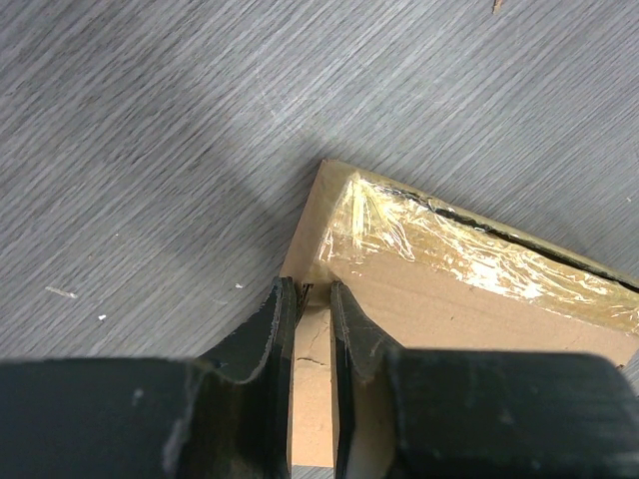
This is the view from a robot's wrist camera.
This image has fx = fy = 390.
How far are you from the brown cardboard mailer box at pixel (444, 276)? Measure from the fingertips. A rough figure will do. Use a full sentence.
The separation between the fingertips and the brown cardboard mailer box measures 2 in.
